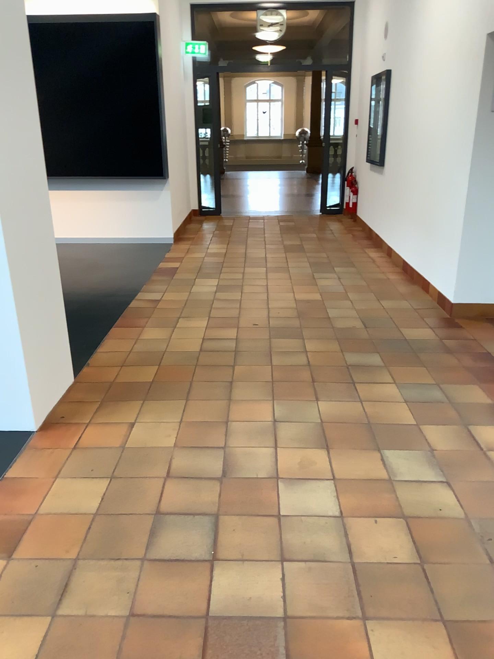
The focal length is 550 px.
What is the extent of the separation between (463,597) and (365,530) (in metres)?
0.42

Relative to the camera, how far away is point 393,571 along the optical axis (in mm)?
1940

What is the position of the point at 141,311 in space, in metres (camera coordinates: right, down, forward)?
(-0.89, -0.09, 4.68)

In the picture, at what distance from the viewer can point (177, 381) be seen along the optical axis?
341cm

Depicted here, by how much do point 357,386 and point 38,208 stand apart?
2058 millimetres

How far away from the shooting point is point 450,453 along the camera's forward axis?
2629mm

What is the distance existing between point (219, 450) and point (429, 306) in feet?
9.11

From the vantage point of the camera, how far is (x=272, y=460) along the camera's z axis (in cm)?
260

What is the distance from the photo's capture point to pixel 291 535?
2.12 metres

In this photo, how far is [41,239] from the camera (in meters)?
2.80

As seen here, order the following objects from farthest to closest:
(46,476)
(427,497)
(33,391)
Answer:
(33,391)
(46,476)
(427,497)

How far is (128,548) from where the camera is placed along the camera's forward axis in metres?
2.05

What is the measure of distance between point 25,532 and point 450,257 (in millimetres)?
3711

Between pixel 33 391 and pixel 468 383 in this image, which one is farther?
pixel 468 383

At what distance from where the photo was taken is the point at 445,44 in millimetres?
4660

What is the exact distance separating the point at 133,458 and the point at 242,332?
175cm

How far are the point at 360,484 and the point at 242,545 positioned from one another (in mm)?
643

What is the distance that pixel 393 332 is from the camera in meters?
4.18

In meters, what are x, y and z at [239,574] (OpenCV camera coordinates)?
(-0.02, 0.89, 1.93)

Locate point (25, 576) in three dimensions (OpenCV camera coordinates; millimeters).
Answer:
(-779, 900, 1934)

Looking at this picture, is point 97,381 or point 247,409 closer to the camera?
point 247,409

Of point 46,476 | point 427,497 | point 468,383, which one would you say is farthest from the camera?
point 468,383

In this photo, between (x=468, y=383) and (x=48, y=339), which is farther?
(x=468, y=383)
